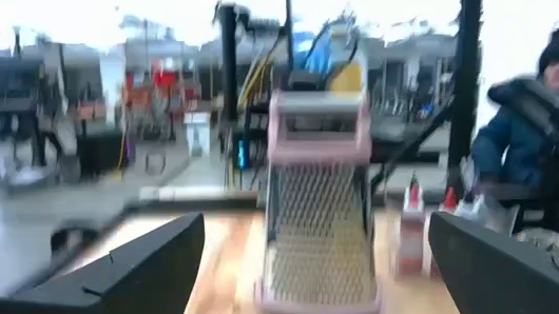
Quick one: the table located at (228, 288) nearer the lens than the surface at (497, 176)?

Yes.

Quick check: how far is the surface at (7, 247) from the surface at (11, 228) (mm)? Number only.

470

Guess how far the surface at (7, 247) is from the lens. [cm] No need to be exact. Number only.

263

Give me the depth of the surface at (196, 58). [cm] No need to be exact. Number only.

461

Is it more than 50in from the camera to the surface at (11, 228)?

Yes.

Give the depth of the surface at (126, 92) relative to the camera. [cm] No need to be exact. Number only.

451

